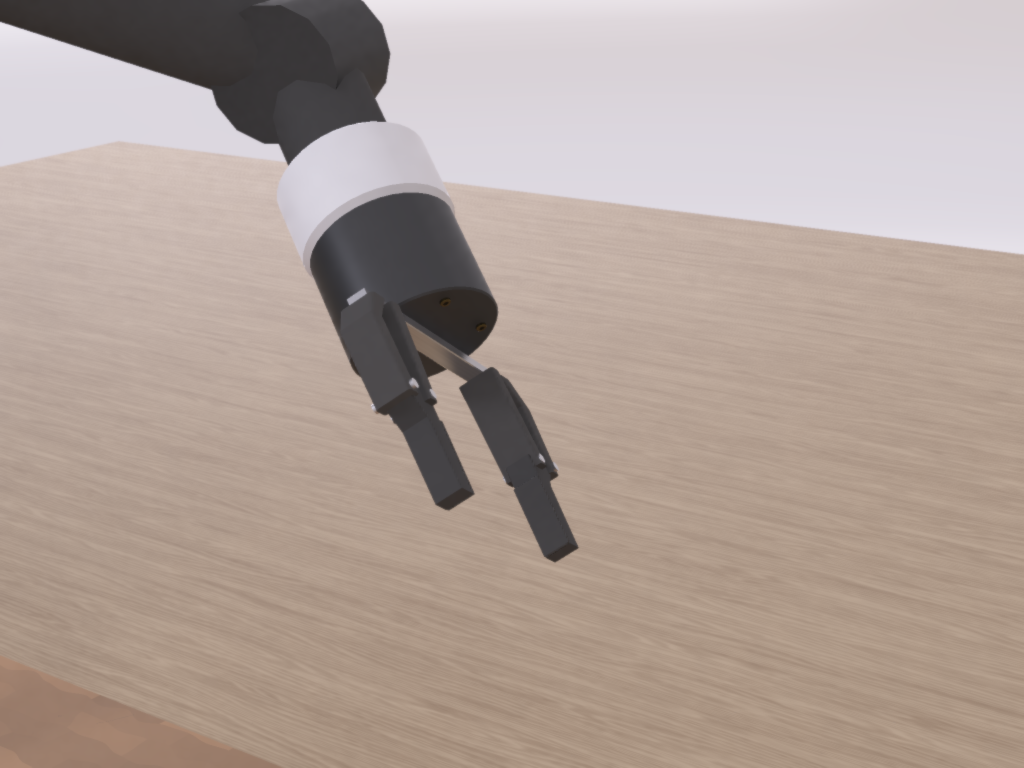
the point at (x=602, y=219) distance from viewpoint = 5.66 m.
distance from camera to the point at (x=371, y=459) = 3.67 m.
the point at (x=457, y=186) distance from viewpoint = 6.22 m.
the point at (x=371, y=459)–the point at (x=341, y=76) distance = 2.86 m.
depth reading for the point at (x=751, y=363) = 4.20 m.
3D distance between the point at (x=602, y=219) and the point at (x=85, y=477) = 2.45 m.
